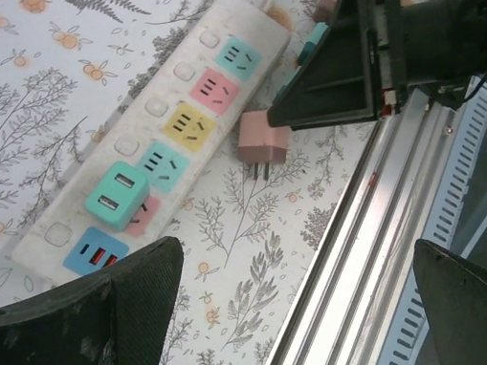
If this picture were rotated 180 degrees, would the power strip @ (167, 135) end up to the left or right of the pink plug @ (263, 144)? Right.
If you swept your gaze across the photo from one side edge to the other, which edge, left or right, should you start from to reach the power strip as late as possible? Right.
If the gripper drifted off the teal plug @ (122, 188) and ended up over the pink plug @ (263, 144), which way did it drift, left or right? Right.
